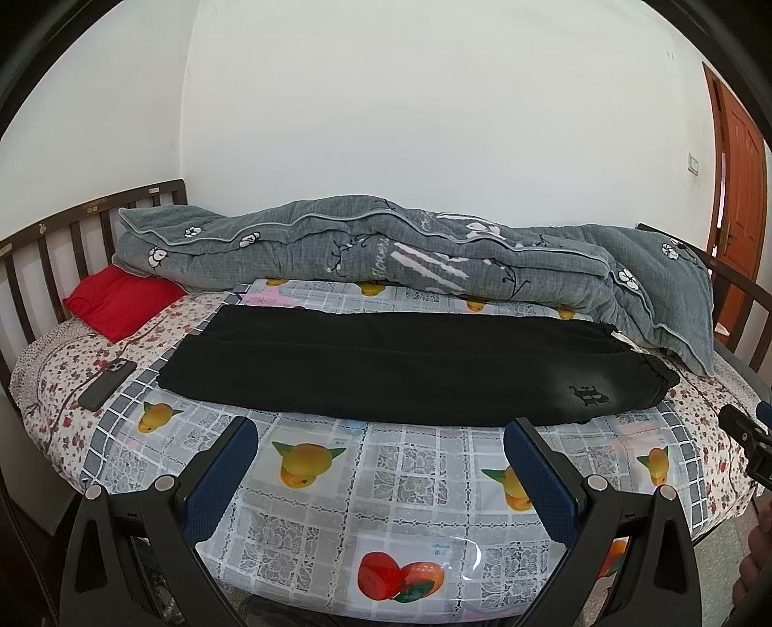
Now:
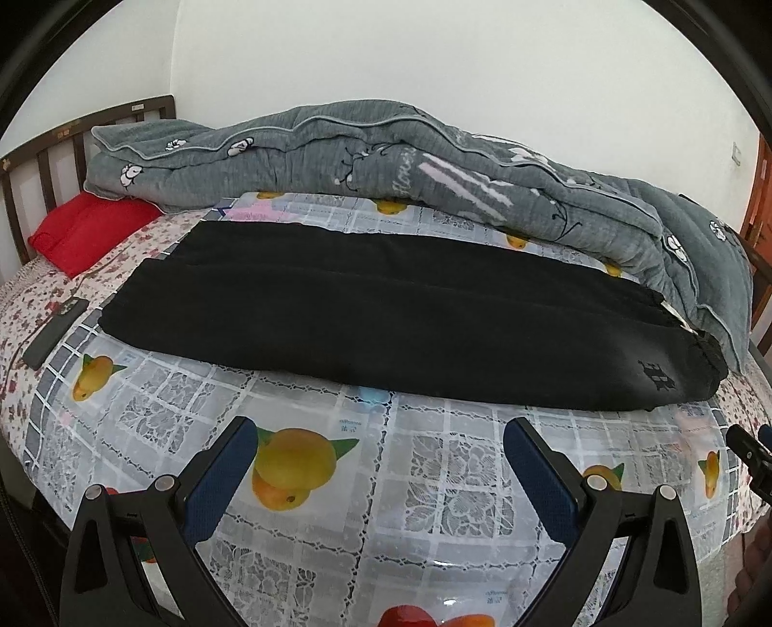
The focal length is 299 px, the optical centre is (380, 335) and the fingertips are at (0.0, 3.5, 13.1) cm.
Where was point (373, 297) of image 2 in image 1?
[357, 362]
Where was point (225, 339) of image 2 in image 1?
[256, 393]
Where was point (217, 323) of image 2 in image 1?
[249, 382]
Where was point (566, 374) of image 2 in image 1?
[498, 403]
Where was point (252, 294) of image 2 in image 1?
[272, 363]
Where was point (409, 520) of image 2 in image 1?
[376, 492]
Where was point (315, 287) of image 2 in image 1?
[316, 357]
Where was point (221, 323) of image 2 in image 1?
[252, 382]
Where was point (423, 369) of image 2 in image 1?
[389, 406]
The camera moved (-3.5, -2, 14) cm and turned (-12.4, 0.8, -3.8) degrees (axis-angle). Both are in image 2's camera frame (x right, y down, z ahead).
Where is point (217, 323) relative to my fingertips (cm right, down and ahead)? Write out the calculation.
Same point in image 1: (249, 382)
Lens distortion: too large to triangulate
Depth: about 26.2 cm
Right of the camera: about -16.0 cm
Down from the camera: about -1.2 cm
From the fingertips = (right, down, depth) - fingertips = (-16.0, -1.2, 26.2) - (0.0, 3.5, 13.1) = (-16.0, -4.7, 13.1) cm
Is that point where the fingertips would close? no
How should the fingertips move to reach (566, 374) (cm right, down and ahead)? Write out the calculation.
Same point in image 1: (498, 403)
Lens distortion: too large to triangulate
Depth: about 25.4 cm
Right of the camera: about 18.6 cm
Down from the camera: about 3.9 cm
From the fingertips = (right, down, depth) - fingertips = (18.6, 3.9, 25.4) - (0.0, 3.5, 13.1) = (18.6, 0.4, 12.3) cm
Is that point where the fingertips would close? no
